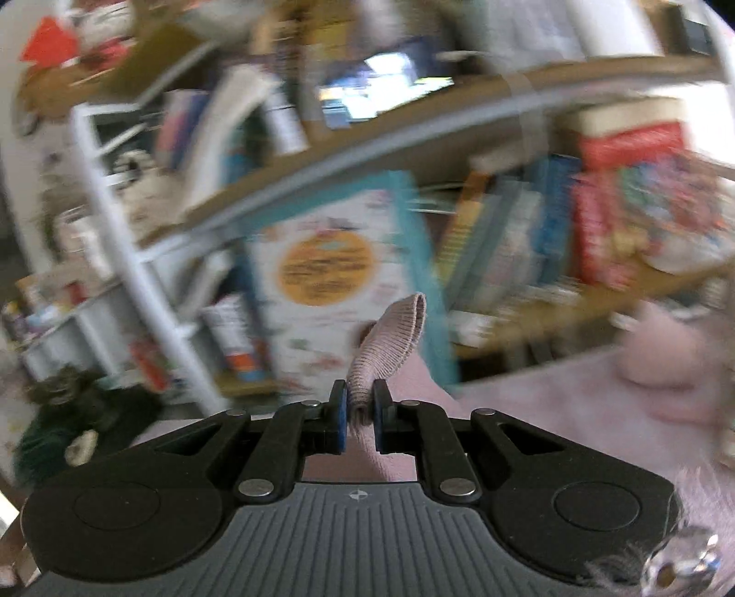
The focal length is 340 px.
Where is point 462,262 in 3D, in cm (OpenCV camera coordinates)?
(14.2, -5.7, 43.8)

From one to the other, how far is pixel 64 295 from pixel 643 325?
113.9 centimetres

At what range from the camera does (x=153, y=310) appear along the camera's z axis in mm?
491

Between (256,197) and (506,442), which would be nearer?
(506,442)

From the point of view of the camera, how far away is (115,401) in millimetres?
599

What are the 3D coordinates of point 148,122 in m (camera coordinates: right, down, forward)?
(-0.317, -0.282, 0.401)

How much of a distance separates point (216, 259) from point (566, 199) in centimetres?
50.7

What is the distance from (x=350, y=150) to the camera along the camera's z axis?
1.400ft

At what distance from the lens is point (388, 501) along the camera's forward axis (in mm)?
52

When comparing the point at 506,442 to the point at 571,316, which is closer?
the point at 506,442

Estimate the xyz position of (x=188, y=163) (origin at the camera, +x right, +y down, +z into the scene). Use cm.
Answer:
(-20.0, -17.1, 35.1)

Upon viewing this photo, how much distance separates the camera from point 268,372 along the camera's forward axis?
0.55 meters

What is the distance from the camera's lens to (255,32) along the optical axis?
343mm

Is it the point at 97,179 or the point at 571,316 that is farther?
the point at 97,179

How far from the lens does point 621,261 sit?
0.39 meters

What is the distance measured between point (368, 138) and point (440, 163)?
0.629 ft

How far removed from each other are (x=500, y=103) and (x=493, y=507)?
1.500 feet

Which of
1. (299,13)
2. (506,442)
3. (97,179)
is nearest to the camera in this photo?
(506,442)

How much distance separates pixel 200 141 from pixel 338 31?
0.23m

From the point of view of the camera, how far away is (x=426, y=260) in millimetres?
384

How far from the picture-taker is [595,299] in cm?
36.9

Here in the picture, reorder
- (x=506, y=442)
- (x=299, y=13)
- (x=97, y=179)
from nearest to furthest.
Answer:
(x=506, y=442) → (x=299, y=13) → (x=97, y=179)

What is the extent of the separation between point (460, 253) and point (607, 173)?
0.26 meters
